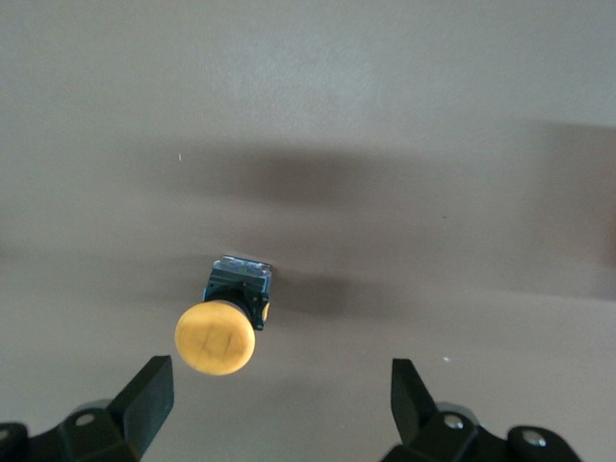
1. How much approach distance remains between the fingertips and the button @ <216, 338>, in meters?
0.016 m.
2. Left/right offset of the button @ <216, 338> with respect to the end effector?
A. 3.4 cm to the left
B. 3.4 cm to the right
A. 3.4 cm to the left
